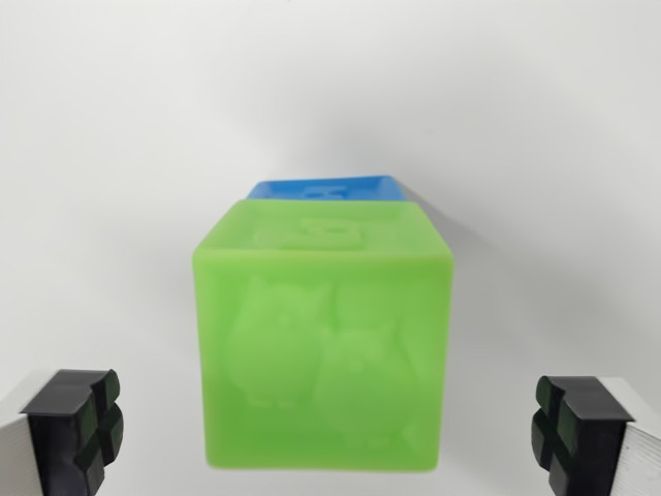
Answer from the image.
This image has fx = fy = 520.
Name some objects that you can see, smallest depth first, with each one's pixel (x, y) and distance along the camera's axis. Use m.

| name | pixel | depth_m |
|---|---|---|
| green block | [322, 326] | 0.112 |
| blue block | [380, 187] | 0.194 |

